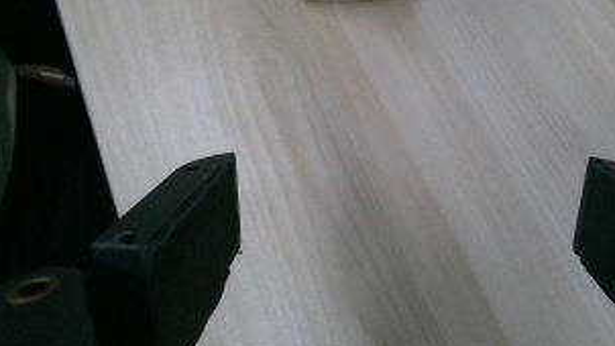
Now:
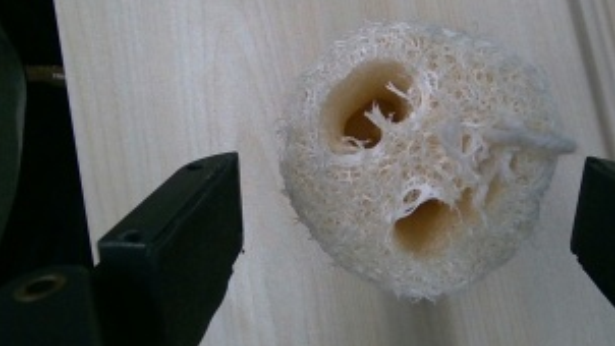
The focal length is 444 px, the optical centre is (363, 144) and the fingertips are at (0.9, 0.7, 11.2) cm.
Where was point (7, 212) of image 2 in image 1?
[3, 182]
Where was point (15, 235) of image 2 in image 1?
[13, 205]
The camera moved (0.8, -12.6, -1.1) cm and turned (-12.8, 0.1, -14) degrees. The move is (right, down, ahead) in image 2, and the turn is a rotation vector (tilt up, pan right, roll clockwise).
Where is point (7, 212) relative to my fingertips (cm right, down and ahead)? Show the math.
Match in image 1: (3, 182)
Lens distortion: small
Without the rotation = (3, 182) rotated by (12.8, -0.1, 14) degrees = (5, -8)
Shift in y = -8 − 212 = -220 px
Pixels from centre = -8 − 144 = -152 px
Depth = (focal length × move down − pixels from centre × move ahead) / shift = (444 × (-12.6) − (-152) × (-1.1)) / (-220) = (-5594.4 − 167.2) / (-220) = -5761.6 / (-220) = 26.2 cm
Right of the camera ≈ -21.3 cm
Down from the camera ≈ 4.1 cm
From the fingertips = (right, down, depth) − fingertips = (-21.3, 4.1, 26.2) − (0.9, 0.7, 11.2) = (-22.2, 3.4, 15.0) cm
Between the fingers? no
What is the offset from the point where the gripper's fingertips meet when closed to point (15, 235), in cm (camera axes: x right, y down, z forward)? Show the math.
Match in image 1: (13, 205)
Lens distortion: small
Without the rotation = (13, 205) rotated by (12.8, -0.1, 14) degrees = (14, 18)
Shift in y = 18 − 235 = -217 px
Pixels from centre = 18 − 144 = -126 px
Depth = (focal length × move down − pixels from centre × move ahead) / shift = (444 × (-12.6) − (-126) × (-1.1)) / (-217) = (-5594.4 − 138.6) / (-217) = -5733 / (-217) = 26.4 cm
Right of the camera ≈ -21.0 cm
Down from the camera ≈ 5.5 cm
From the fingertips = (right, down, depth) − fingertips = (-21.0, 5.5, 26.4) − (0.9, 0.7, 11.2) = (-21.9, 4.8, 15.2) cm
Between the fingers? no
